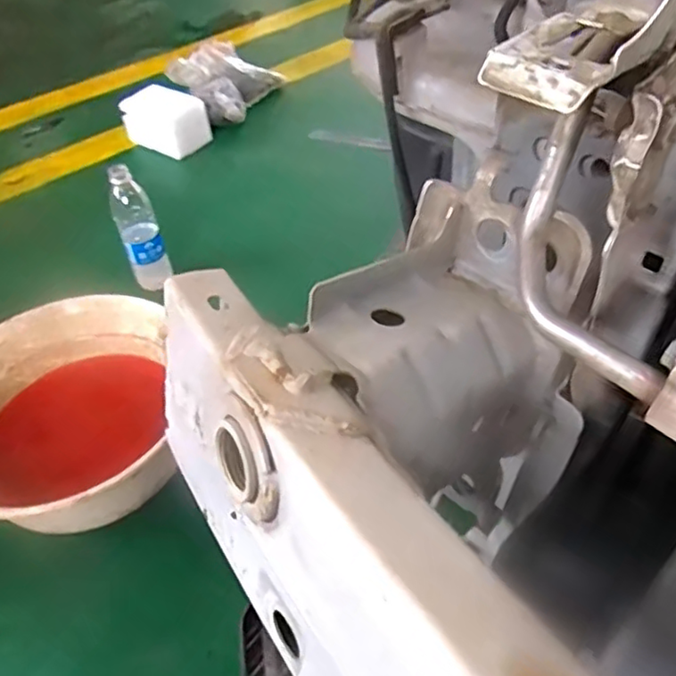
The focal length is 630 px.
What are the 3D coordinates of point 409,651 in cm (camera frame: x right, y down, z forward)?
(1.9, 8.2, 16.6)

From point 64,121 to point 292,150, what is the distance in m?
0.675

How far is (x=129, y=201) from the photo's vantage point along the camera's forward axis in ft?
3.297

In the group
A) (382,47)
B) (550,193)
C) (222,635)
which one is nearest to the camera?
(550,193)

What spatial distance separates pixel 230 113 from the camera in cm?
145.4

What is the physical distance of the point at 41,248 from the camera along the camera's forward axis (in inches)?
61.05

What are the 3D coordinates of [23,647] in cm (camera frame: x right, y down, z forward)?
(-34.9, 34.3, 70.1)

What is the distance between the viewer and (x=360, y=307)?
10.92 inches

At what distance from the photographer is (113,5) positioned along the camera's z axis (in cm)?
206.1

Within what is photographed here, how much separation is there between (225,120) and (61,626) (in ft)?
3.735

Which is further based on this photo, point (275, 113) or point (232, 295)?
point (275, 113)

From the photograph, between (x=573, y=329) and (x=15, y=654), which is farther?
(x=15, y=654)

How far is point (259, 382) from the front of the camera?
22.6 centimetres

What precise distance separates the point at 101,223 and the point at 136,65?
471 mm

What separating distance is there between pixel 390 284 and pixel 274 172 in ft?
3.633

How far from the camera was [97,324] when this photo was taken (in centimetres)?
92.9

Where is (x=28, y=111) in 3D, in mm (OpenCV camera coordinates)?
(-787, -577, 1604)

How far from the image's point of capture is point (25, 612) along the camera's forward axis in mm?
721

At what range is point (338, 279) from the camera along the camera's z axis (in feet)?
0.871

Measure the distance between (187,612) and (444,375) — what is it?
575 millimetres

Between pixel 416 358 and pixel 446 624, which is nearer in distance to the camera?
pixel 446 624

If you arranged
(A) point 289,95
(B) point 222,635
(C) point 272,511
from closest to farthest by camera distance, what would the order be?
1. (C) point 272,511
2. (B) point 222,635
3. (A) point 289,95

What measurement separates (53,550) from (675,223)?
758 millimetres
